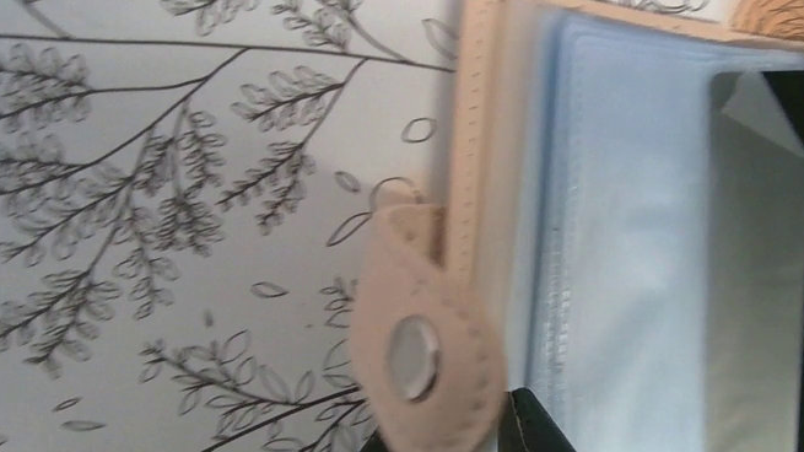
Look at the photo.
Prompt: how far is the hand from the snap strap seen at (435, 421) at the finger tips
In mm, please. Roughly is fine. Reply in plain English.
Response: The Euclidean distance from the gripper fingertips to the snap strap seen at (435, 421) is 14 mm.

